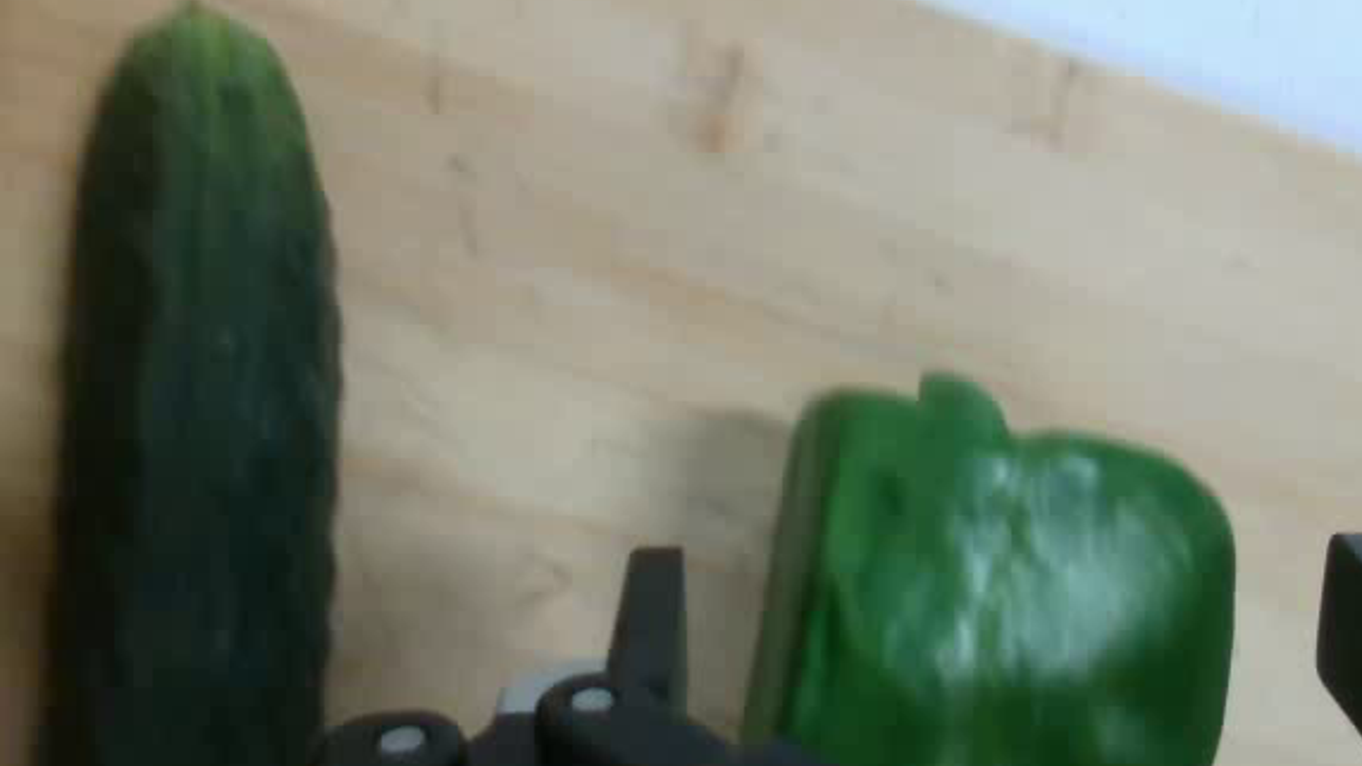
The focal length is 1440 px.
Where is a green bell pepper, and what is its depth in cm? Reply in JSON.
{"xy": [1003, 614], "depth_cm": 18.7}
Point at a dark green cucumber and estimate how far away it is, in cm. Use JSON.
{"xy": [194, 492], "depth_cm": 20.9}
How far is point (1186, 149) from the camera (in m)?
0.29
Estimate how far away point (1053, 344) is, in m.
0.27
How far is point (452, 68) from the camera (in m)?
0.27
